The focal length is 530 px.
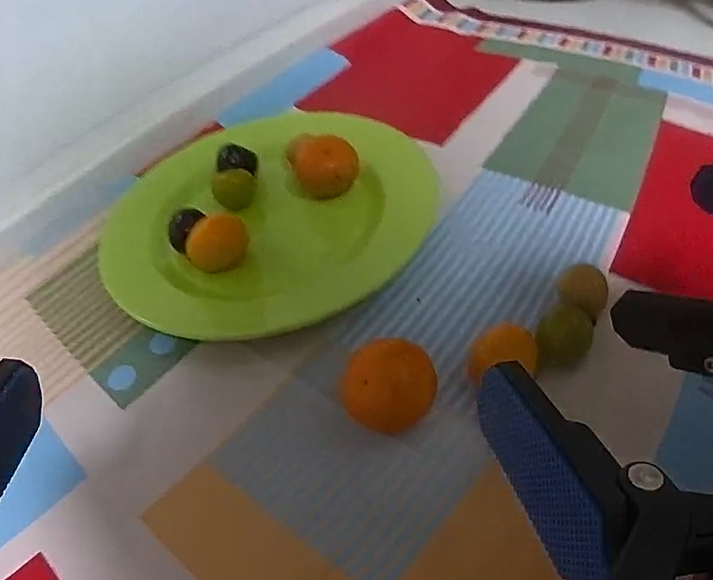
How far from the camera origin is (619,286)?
0.866 ft

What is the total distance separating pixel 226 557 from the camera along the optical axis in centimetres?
19.5

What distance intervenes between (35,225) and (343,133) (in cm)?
23.8

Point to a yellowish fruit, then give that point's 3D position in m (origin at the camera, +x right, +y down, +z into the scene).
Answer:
[582,289], at (0.111, 0.003, 0.242)

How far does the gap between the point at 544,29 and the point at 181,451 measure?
0.538 metres

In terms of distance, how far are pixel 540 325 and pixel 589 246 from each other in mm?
82

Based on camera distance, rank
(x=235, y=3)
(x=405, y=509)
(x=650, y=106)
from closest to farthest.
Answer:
(x=405, y=509)
(x=650, y=106)
(x=235, y=3)

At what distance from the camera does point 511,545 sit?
186 mm

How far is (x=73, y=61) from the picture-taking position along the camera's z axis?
31.7 centimetres

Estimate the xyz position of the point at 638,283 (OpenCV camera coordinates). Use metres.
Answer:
(0.156, 0.001, 0.263)

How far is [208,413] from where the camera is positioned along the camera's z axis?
0.246 m

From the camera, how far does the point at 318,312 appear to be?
0.850ft

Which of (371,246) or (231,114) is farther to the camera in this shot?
(231,114)

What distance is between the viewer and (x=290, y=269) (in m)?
0.304

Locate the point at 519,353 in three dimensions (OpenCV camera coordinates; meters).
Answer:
(0.070, 0.028, 0.219)

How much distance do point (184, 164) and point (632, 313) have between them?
33.3 centimetres

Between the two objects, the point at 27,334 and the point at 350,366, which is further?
the point at 27,334

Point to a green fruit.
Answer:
(565,334)

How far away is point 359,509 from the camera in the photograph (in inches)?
8.09

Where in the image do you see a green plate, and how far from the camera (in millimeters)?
[352,267], 285 millimeters
